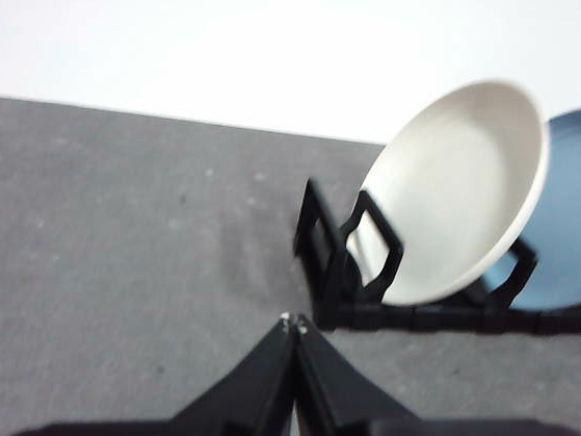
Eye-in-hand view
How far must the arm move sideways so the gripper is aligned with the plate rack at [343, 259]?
1.4 inches right
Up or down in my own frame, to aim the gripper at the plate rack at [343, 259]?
down
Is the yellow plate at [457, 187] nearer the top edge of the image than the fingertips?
yes
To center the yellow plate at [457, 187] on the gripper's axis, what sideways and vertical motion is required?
5.5 inches right, 1.2 inches down
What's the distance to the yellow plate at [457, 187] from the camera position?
15.8 inches
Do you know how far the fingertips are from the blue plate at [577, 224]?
14.9 inches
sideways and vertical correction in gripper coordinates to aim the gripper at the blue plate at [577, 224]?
9.8 inches right, 2.6 inches down
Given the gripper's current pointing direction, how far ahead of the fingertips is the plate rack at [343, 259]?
8.0 inches
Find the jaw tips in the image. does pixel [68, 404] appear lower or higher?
lower
